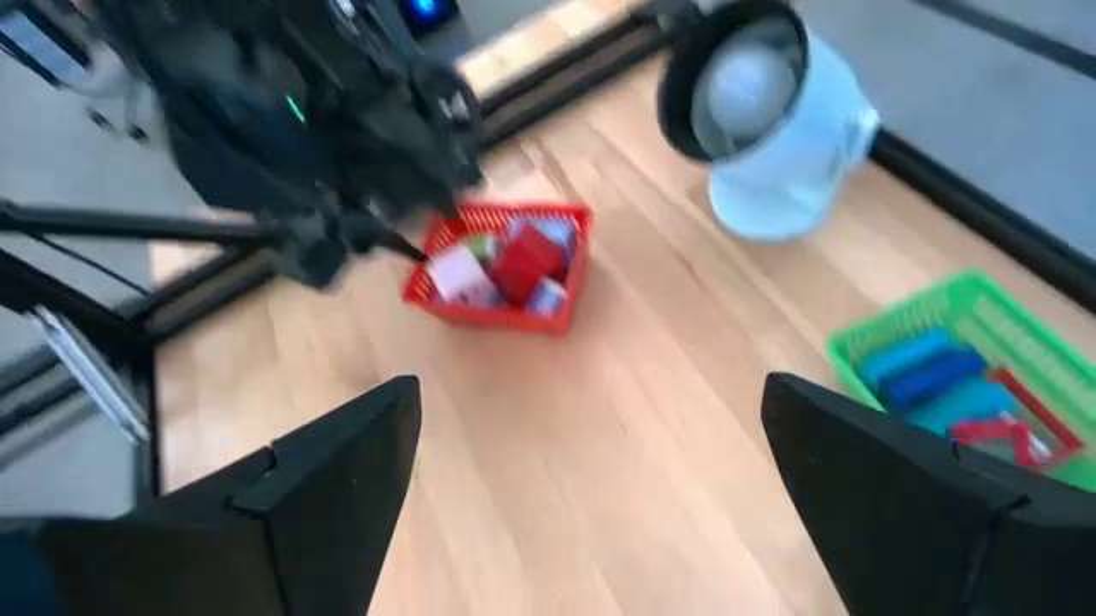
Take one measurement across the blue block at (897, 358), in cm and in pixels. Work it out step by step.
Physical size ≈ 6.5 cm
Opposite edges: (861, 377), (948, 332)
Size in the image = √((948 - 861)² + (377 - 332)²) = 98 px
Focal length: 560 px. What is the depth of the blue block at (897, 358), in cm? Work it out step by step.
Distance = focal length · physical size / size in the image = 560 · 6.5 / 98 = 37.1 cm
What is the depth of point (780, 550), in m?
0.360
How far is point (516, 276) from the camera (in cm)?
47.5
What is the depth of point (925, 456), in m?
0.070
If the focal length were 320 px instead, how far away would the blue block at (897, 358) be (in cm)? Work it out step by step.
Distance = focal length · physical size / size in the image = 320 · 6.5 / 98 = 21.2 cm
